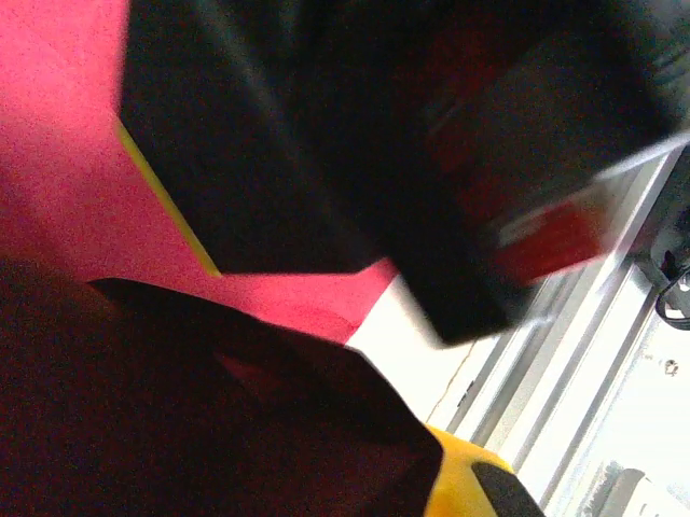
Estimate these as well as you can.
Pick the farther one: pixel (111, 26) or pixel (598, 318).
pixel (598, 318)

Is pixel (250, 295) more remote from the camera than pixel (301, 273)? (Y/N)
Y

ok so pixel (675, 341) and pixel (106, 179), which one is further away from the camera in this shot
pixel (675, 341)

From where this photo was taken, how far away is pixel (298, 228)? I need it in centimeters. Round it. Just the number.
7

